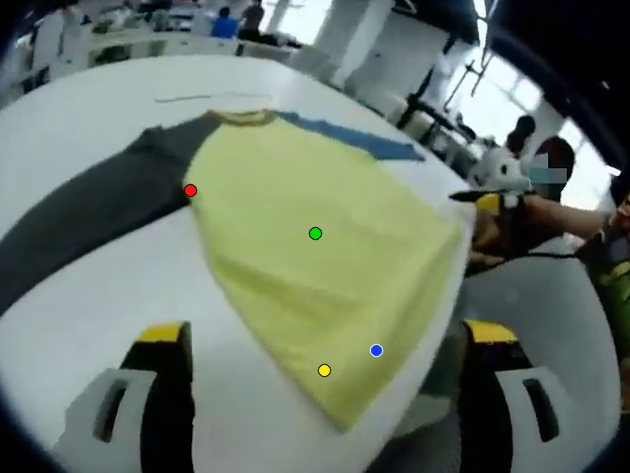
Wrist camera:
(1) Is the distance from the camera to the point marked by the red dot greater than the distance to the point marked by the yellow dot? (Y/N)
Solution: Y
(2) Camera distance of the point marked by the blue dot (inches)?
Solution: 6.7
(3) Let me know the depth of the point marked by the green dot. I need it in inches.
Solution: 9.1
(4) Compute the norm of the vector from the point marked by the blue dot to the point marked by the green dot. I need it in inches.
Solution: 4.9
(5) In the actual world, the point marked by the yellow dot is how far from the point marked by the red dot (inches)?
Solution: 7.8
